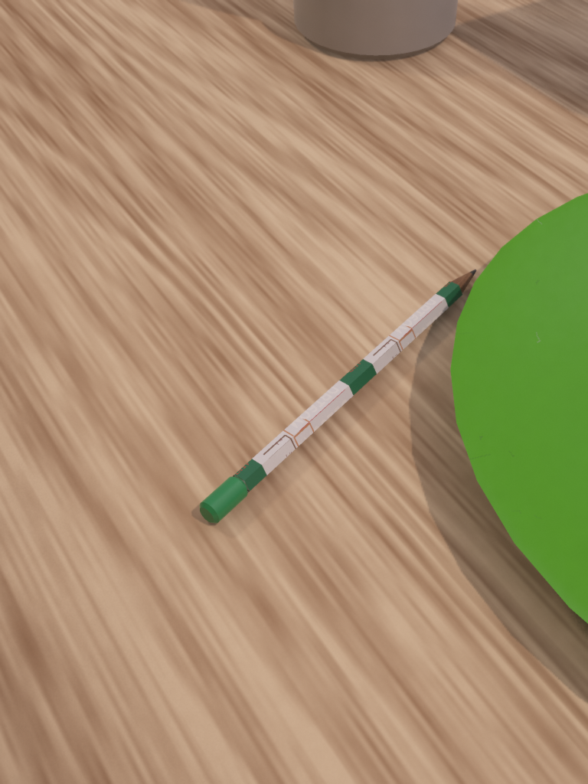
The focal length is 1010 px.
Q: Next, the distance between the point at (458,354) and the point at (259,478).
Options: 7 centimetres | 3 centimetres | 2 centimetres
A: 7 centimetres
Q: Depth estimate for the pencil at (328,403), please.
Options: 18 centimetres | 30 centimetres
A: 30 centimetres
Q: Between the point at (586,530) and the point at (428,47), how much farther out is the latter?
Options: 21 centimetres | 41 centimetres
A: 21 centimetres
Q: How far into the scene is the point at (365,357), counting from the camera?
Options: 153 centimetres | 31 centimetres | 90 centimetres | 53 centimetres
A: 31 centimetres
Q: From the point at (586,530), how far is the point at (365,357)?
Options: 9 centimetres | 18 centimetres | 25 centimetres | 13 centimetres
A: 9 centimetres
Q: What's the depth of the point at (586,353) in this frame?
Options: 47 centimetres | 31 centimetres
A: 31 centimetres
